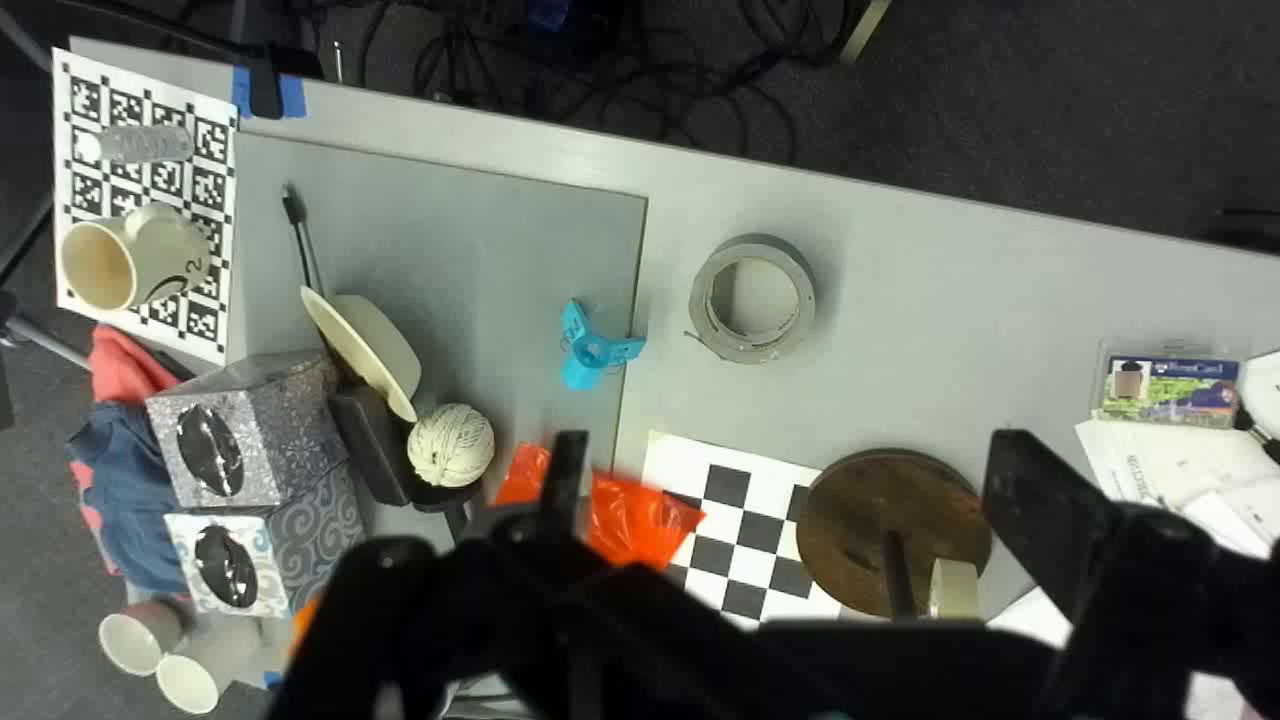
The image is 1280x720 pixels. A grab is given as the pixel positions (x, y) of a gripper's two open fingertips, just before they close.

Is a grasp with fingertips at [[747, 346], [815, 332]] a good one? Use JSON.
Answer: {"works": false, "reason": "finger_hits_object"}

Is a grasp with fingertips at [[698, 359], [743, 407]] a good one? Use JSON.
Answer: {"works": false, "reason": "misses"}

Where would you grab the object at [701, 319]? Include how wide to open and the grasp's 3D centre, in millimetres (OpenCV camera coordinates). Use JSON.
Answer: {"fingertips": [[690, 266], [730, 286]], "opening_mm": 39, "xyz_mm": [59, -74, 637]}

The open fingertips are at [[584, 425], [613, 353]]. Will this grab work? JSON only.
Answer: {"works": false, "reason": "slips"}

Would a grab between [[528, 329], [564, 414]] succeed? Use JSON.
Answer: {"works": false, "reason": "misses"}

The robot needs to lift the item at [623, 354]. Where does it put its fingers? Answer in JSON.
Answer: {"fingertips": [[548, 337], [641, 372]]}

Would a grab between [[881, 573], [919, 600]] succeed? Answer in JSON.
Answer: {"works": true}

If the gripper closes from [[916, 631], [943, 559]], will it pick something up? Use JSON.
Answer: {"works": false, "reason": "slips"}

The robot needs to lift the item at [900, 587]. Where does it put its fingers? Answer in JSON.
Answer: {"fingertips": [[878, 569], [920, 604]]}

